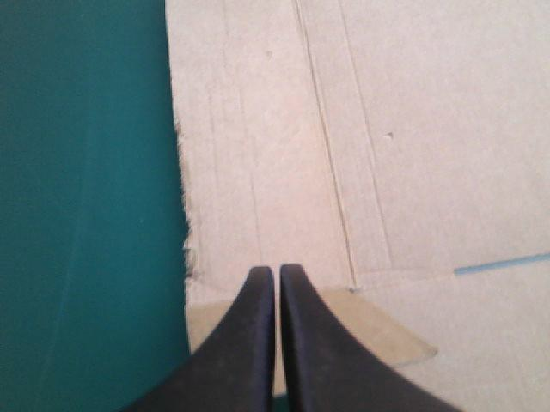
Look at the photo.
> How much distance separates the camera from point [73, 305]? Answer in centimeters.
~27.1 centimeters
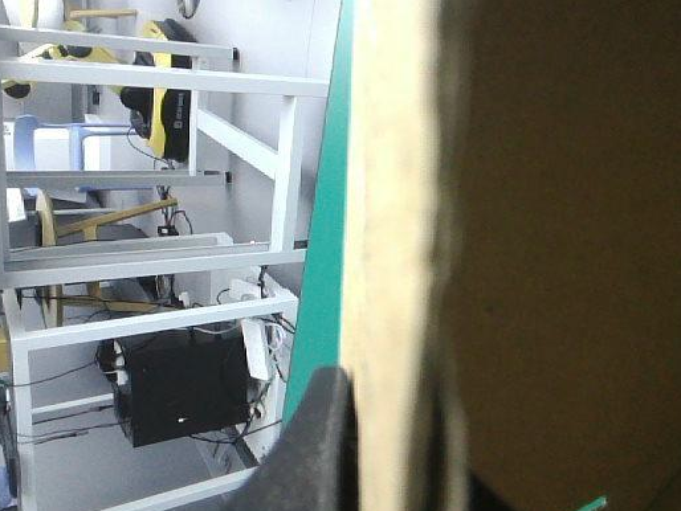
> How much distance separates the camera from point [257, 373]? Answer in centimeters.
~264.7 centimeters
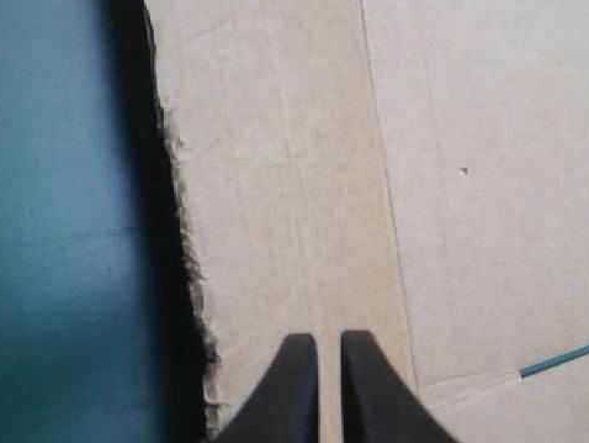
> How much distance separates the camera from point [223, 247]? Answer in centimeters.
~21.8 centimeters
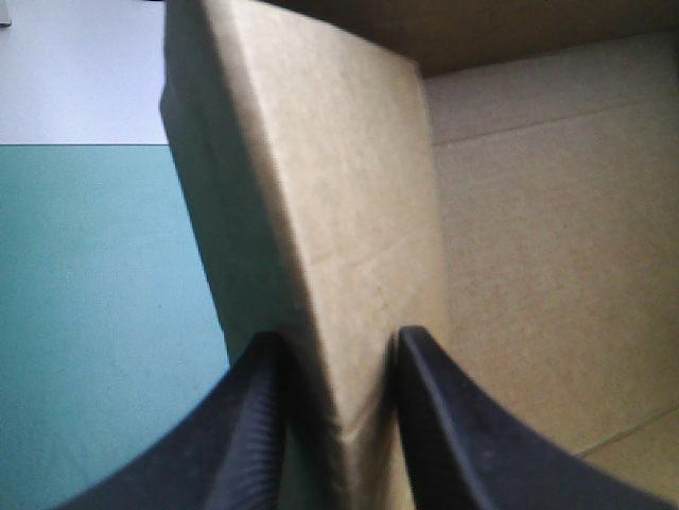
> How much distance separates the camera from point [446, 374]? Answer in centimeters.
~9.2 centimeters
